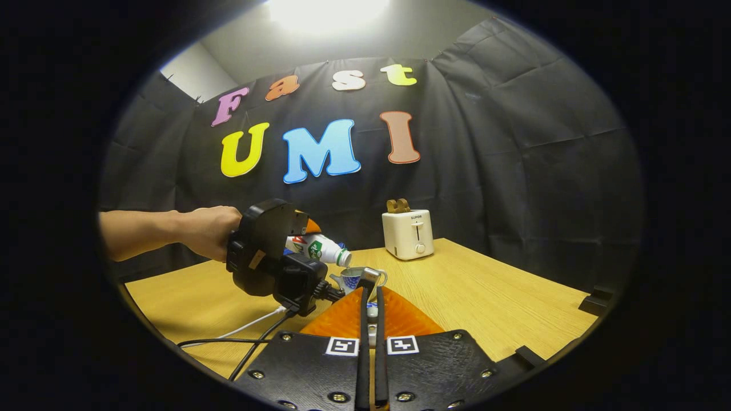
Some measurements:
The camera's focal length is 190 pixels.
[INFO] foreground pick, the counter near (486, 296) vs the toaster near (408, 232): The counter
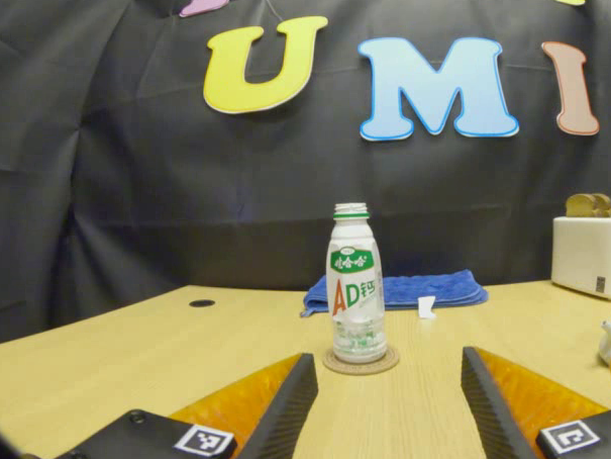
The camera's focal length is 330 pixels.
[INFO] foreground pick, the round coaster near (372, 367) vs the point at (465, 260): The round coaster near (372, 367)
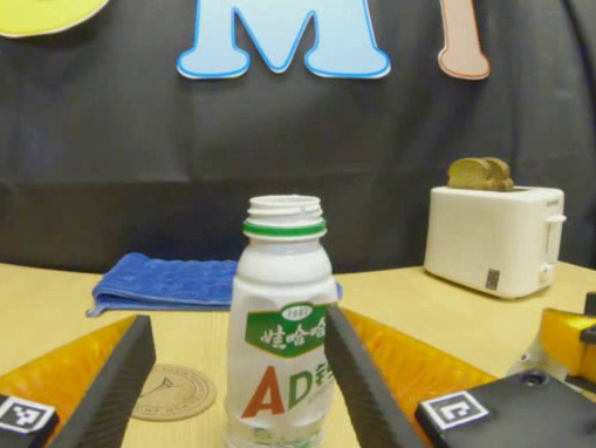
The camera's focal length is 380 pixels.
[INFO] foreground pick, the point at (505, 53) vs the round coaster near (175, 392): The round coaster near (175, 392)
